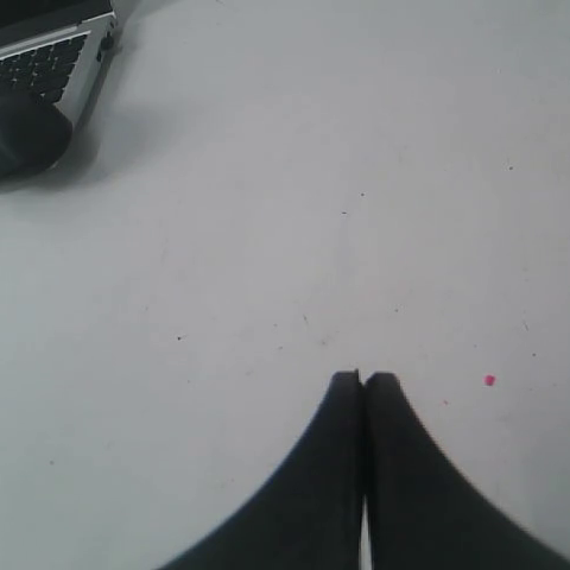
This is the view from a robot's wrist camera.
How far ahead of your fingertips is the black mouse near (24,133), counting only the way the gripper faces? 29.2 cm.
Find how much the black mouse near (24,133) is above or below the end effector axis, per the wrist camera. Up 1.3 cm.
In the left-right direction, how far is the black mouse near (24,133) from the fingers? Left 22.1 cm.
